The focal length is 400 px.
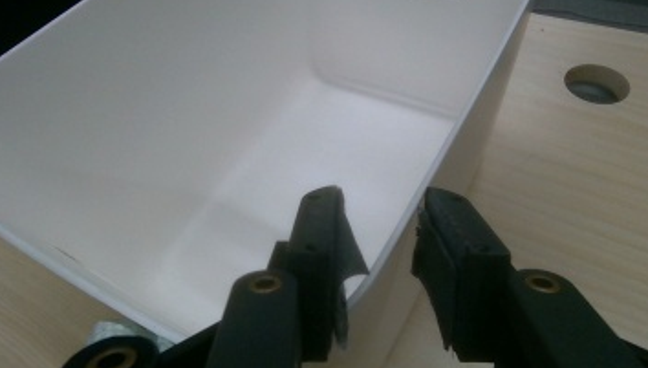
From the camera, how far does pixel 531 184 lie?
269mm

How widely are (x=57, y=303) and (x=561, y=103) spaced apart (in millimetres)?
392

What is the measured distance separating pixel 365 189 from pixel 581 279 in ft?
0.478

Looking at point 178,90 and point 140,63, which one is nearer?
point 140,63

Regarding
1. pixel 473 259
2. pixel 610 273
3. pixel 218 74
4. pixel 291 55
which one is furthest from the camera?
pixel 291 55

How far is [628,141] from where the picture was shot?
0.278 m

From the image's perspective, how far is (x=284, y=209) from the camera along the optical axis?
0.280m

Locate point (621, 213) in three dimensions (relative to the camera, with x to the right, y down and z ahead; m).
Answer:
(0.194, 0.019, 0.247)

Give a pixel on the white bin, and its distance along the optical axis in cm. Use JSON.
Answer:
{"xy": [233, 158], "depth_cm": 31.0}

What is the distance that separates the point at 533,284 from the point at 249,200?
238 millimetres

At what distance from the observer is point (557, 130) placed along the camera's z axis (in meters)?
0.293

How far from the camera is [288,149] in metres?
0.311

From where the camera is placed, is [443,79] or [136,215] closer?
[136,215]

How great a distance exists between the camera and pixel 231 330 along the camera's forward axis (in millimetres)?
59

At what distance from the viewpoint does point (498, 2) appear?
0.247 m

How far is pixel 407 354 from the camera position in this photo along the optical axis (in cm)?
21.7

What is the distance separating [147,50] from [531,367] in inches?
9.82

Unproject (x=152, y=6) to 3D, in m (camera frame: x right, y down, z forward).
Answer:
(-0.098, -0.102, 0.236)
